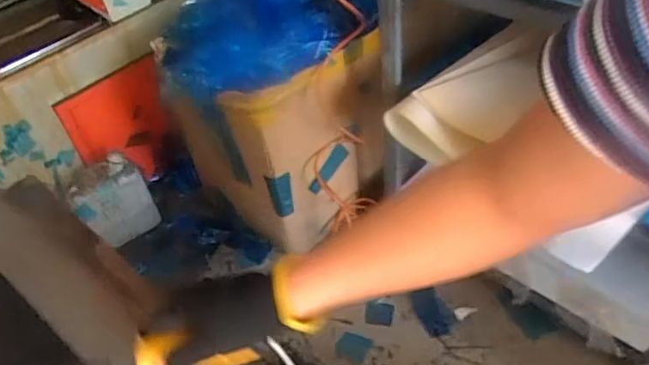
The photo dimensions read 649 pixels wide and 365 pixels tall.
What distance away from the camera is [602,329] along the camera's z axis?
115.7 cm

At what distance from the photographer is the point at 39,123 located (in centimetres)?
131.8

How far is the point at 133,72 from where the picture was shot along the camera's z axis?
1423mm

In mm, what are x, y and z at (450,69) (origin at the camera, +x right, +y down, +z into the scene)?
(266, -239, 1131)

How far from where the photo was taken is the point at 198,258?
1487 millimetres

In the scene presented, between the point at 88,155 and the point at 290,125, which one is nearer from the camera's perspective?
the point at 290,125

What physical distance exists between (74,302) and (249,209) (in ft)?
2.912

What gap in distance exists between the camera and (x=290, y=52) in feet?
3.647

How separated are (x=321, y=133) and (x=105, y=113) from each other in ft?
2.025

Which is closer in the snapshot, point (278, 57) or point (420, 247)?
point (420, 247)

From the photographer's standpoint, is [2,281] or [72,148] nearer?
[2,281]

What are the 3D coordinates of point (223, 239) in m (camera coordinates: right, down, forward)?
(-0.287, 0.160, 1.528)

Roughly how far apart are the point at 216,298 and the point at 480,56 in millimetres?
889

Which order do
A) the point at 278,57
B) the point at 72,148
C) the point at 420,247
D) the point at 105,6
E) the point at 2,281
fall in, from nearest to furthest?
the point at 420,247 < the point at 2,281 < the point at 278,57 < the point at 105,6 < the point at 72,148

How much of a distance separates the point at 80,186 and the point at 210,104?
554 mm

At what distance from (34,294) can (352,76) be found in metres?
0.820

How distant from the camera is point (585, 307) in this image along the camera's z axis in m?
1.172

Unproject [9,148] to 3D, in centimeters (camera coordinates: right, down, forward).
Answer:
(-75.8, -8.3, 130.2)

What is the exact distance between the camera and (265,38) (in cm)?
113.2

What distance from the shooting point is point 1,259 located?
1.975ft

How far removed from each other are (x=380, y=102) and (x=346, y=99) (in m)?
0.104

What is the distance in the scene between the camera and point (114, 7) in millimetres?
1275

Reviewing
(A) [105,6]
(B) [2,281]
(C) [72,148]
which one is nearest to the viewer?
(B) [2,281]
